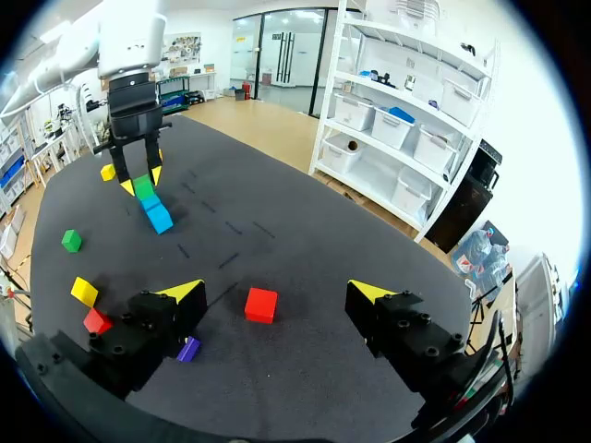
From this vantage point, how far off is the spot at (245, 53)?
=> 2814 millimeters
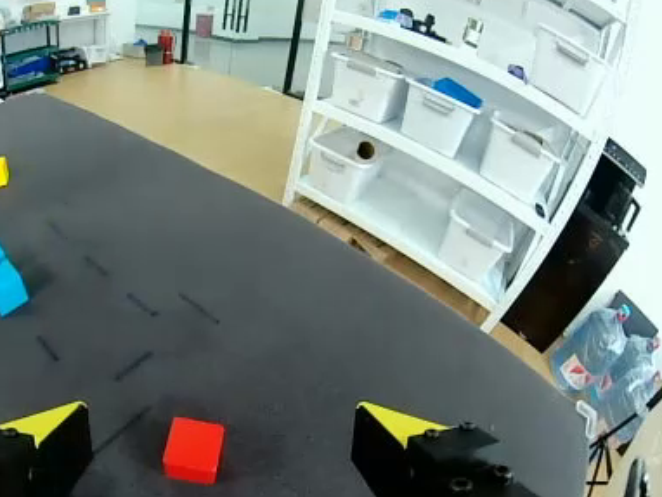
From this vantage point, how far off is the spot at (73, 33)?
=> 2470 millimeters
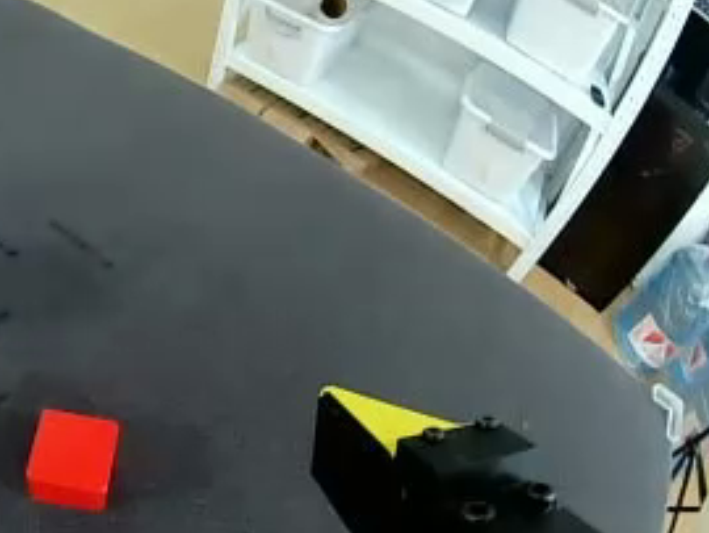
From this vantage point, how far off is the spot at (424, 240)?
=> 378 millimeters
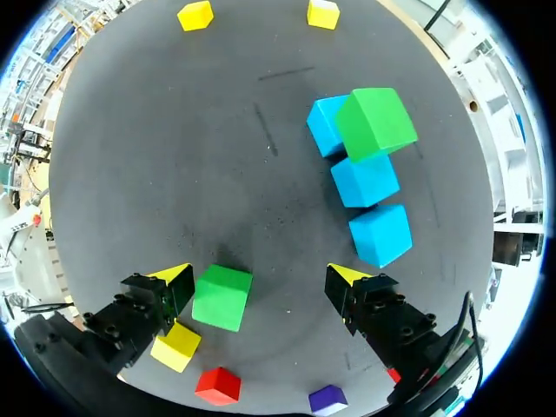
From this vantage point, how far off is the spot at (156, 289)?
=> 61 millimeters
